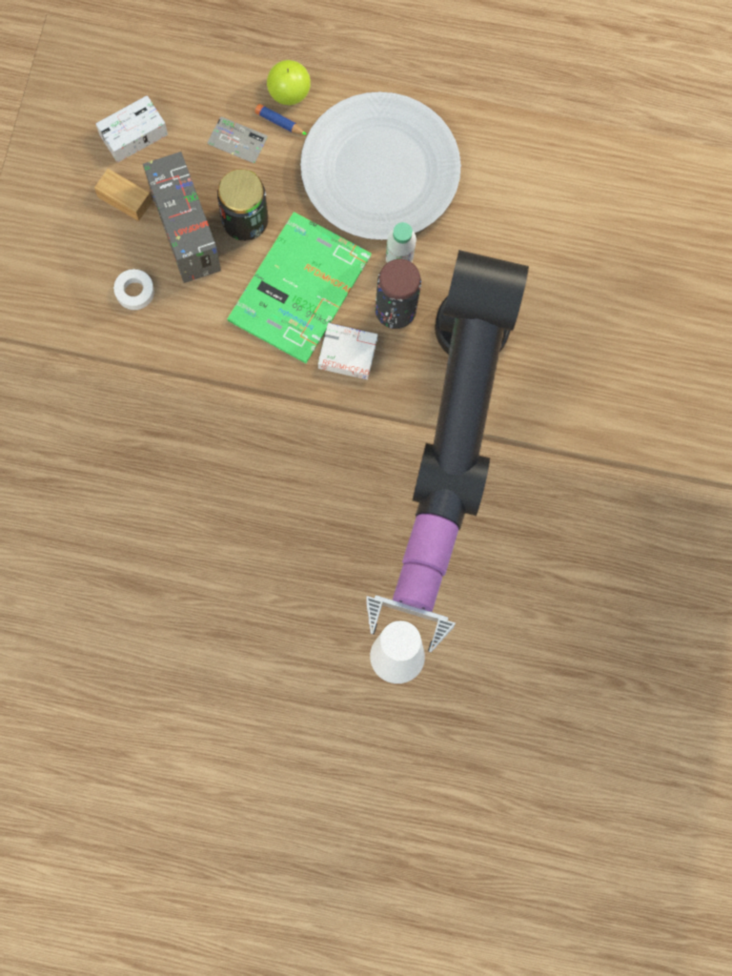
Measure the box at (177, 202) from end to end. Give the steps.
Real size ≈ 19.2 cm
Endpoints: (161, 157), (203, 275)
Size in pixels = sqrt((203 - 161)^2 + (275 - 157)^2) = 125 px
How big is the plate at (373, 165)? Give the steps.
Real size ≈ 25.7 cm
Endpoints: (301, 165), (459, 165)
Size in pixels = 459 - 301 = 158 px
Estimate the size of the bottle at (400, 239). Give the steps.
Real size ≈ 5.6 cm
Endpoints: (400, 222), (400, 257)
Size in pixels = 257 - 222 = 35 px
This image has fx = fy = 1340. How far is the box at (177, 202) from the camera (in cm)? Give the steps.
Distance from the camera = focal length * real size / size in pixels = 1340 * 19.2 / 125 = 205.8 cm
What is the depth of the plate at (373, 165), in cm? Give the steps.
Distance from the camera = focal length * real size / size in pixels = 1340 * 25.7 / 158 = 218.0 cm
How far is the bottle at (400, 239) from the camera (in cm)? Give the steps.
Distance from the camera = focal length * real size / size in pixels = 1340 * 5.6 / 35 = 214.4 cm
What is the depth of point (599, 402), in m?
2.113
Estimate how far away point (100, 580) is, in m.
2.730
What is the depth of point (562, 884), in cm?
262.1
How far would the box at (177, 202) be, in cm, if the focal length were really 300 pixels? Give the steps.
Distance from the camera = focal length * real size / size in pixels = 300 * 19.2 / 125 = 46.1 cm
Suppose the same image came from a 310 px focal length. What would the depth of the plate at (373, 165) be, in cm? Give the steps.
Distance from the camera = focal length * real size / size in pixels = 310 * 25.7 / 158 = 50.4 cm
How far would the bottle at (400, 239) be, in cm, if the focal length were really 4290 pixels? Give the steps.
Distance from the camera = focal length * real size / size in pixels = 4290 * 5.6 / 35 = 686.4 cm
